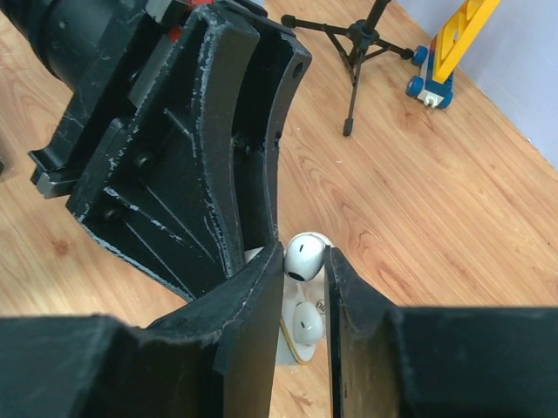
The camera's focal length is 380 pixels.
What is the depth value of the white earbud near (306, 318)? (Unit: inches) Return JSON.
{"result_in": 5.9}
